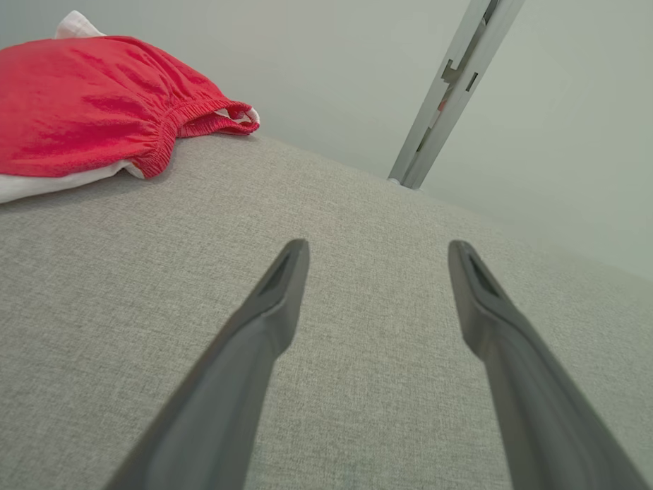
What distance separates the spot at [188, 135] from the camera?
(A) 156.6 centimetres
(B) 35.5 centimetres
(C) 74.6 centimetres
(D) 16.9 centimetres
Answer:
B
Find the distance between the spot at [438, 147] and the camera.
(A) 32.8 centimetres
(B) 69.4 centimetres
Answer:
B
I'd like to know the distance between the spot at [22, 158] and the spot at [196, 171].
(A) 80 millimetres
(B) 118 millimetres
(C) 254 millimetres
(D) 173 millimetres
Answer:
B
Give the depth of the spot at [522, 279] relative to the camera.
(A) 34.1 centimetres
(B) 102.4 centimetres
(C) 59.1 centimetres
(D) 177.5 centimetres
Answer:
A
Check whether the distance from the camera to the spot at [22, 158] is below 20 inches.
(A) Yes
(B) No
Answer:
A
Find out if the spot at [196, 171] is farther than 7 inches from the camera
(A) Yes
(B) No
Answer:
A
